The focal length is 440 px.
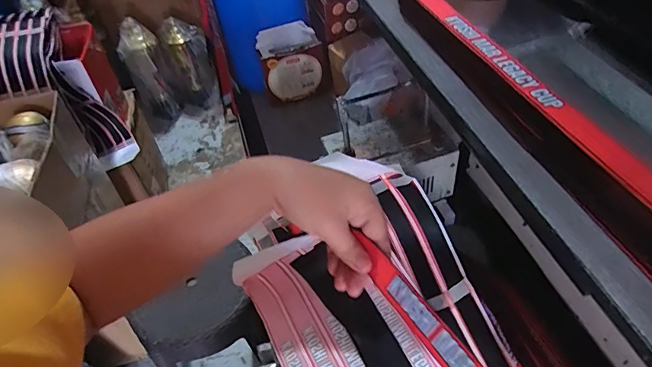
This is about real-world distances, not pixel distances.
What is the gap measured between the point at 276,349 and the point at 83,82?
1.194 metres

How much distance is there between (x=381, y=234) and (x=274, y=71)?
587mm

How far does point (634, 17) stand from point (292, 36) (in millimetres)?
549

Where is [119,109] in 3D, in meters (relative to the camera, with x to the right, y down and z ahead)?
(-0.764, -0.275, 1.634)

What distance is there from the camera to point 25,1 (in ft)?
6.956

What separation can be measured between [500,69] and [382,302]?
342mm

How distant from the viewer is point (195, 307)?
1.011m

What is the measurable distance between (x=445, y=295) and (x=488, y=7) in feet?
1.345

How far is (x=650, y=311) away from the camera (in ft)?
0.947

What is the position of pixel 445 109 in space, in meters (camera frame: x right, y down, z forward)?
(0.124, -0.077, 0.460)

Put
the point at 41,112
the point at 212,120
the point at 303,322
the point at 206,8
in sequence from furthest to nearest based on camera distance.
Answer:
the point at 212,120, the point at 41,112, the point at 206,8, the point at 303,322

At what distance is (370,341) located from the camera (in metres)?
0.572

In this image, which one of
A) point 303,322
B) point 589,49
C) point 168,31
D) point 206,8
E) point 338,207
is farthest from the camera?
point 168,31

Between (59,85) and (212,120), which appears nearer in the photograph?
(59,85)

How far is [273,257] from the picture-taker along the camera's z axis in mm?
585

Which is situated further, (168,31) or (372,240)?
(168,31)

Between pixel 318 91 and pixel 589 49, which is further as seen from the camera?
pixel 318 91

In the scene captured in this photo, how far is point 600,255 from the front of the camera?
1.038ft

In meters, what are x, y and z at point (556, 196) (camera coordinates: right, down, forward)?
(0.186, 0.010, 0.356)

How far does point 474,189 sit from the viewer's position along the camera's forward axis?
0.722m

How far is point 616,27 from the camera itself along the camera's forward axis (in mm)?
575

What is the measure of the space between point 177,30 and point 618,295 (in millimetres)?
1959

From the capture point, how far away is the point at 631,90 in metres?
0.452
